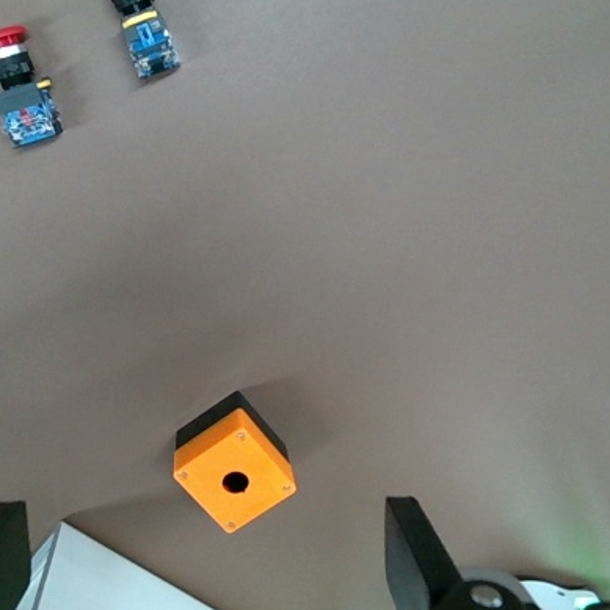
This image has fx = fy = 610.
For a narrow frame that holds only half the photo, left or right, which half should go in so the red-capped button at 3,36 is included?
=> left
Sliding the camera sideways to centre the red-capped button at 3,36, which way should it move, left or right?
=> left
